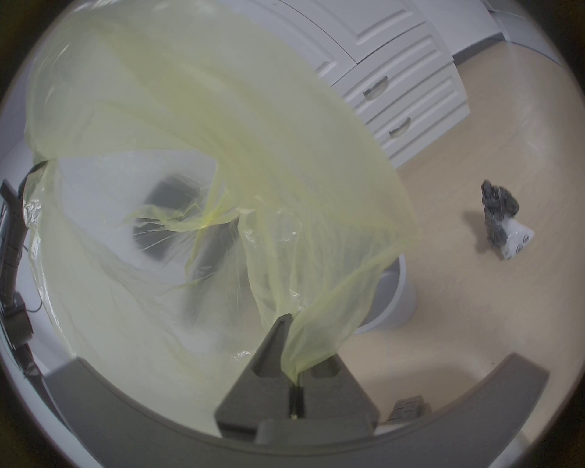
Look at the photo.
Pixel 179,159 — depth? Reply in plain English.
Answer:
57.7 centimetres or so.
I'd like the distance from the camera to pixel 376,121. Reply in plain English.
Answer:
Somewhere near 46.8 centimetres.
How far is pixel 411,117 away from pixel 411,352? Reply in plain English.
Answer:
Roughly 77.8 centimetres in a straight line.
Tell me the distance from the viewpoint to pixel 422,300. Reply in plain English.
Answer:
Around 32.9 centimetres.
